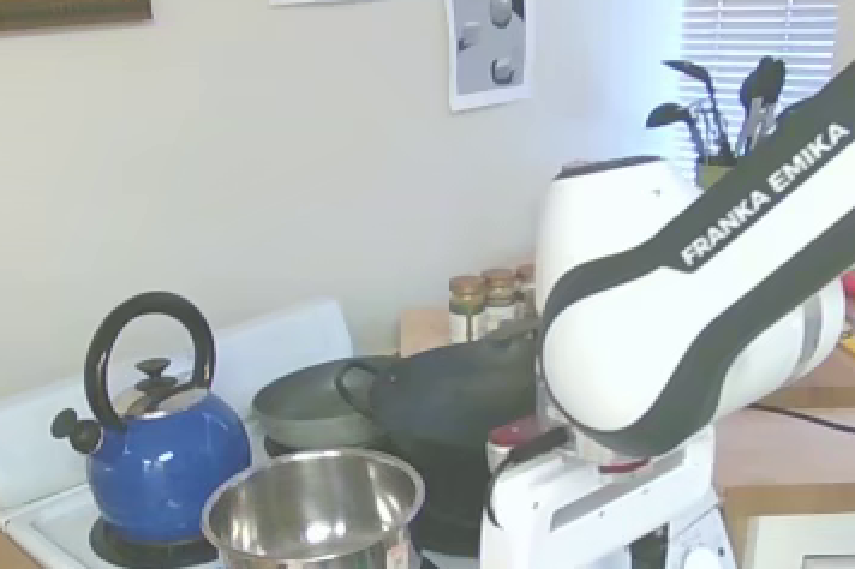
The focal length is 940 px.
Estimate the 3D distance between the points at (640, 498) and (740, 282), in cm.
26.3
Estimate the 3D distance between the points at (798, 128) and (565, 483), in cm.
26.7
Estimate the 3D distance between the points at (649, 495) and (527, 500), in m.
0.121
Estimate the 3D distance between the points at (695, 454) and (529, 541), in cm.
16.4
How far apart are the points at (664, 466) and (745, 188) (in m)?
0.294
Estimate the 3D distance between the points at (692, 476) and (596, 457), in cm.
12.1
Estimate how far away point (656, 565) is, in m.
0.671
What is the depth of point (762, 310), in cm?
39.2
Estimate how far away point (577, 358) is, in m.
0.448
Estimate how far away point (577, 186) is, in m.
0.539
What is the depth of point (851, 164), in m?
0.356
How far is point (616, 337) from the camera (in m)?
0.432
